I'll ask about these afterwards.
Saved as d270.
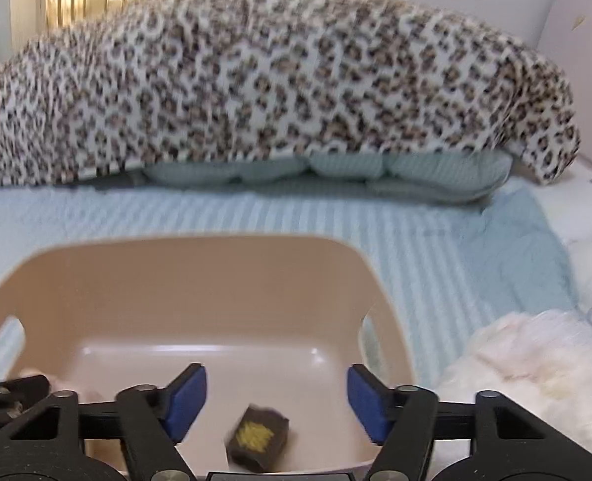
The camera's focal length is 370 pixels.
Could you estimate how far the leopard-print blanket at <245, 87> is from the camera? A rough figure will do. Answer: around 0.54 m
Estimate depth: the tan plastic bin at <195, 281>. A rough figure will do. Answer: around 0.31 m
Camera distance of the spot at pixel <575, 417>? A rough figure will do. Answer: around 0.13 m
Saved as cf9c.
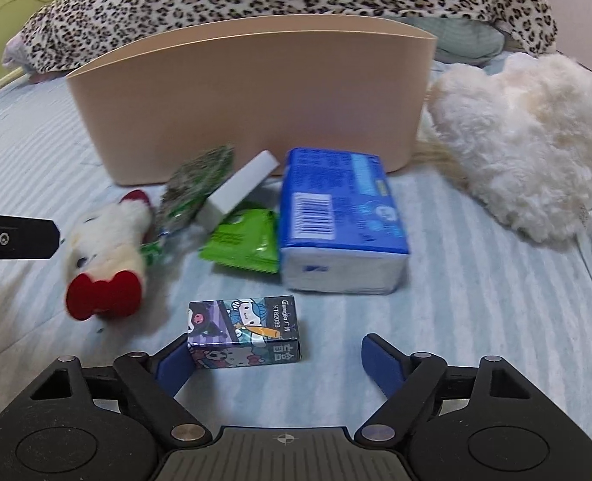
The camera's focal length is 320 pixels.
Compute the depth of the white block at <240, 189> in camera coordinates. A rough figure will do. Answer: around 0.20 m
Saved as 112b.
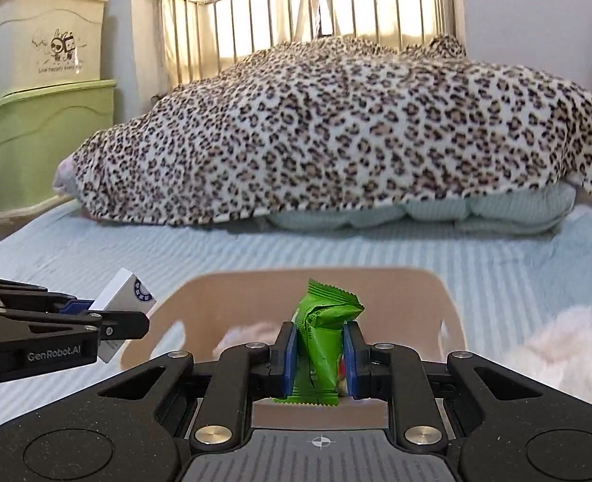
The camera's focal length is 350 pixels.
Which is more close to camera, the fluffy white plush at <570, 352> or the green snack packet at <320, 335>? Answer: the green snack packet
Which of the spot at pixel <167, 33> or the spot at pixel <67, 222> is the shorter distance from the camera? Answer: the spot at pixel <67, 222>
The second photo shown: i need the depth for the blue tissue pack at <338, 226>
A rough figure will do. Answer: around 0.16 m
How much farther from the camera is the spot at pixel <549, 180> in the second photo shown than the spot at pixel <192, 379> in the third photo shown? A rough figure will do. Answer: 0.09 m
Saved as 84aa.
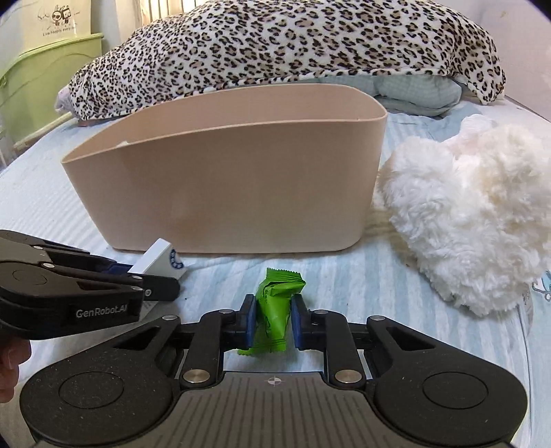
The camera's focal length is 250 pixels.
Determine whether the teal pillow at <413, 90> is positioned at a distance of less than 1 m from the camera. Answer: yes
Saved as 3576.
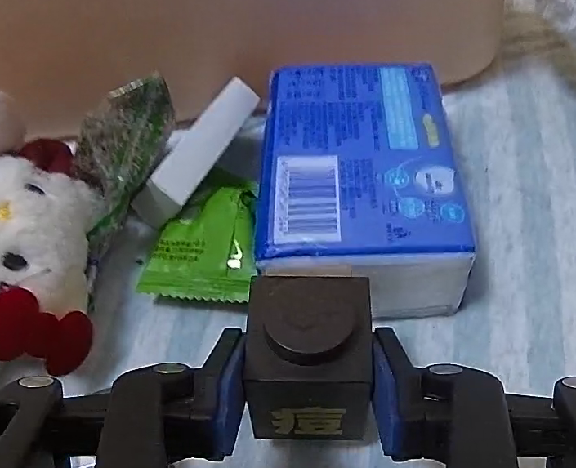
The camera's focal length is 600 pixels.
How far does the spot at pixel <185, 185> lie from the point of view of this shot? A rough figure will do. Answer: around 0.22 m
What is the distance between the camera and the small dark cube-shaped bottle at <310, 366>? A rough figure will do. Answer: around 0.13 m
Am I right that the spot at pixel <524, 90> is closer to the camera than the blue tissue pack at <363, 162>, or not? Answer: no
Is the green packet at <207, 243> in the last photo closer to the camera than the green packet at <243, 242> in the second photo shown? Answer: no
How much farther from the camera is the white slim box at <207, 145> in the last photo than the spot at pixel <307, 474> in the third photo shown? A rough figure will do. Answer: 0.18 m
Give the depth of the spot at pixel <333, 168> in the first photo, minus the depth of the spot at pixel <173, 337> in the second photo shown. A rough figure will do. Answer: 0.49 m
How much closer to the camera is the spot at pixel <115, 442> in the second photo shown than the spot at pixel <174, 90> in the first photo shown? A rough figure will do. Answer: 0.50 m
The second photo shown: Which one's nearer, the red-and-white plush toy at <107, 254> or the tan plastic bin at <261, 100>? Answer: the red-and-white plush toy
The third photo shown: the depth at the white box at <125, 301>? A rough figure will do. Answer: around 0.22 m
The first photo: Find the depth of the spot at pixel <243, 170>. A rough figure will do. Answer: around 0.64 m
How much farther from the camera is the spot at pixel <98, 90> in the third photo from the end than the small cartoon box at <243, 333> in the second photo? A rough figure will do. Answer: 1.22 m
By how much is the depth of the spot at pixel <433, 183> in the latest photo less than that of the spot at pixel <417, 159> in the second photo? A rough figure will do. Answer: 0.08 m
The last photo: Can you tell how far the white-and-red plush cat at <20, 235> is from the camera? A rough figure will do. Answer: around 0.18 m
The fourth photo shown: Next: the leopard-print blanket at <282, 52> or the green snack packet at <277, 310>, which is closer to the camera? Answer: the green snack packet
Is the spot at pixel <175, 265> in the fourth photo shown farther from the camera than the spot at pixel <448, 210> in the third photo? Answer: no
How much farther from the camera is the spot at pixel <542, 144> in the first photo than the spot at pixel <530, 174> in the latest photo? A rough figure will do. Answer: 0.34 m
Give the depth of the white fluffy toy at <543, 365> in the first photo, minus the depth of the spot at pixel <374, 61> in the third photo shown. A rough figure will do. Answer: -0.54 m
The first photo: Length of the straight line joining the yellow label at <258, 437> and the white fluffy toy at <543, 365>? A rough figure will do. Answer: around 0.20 m
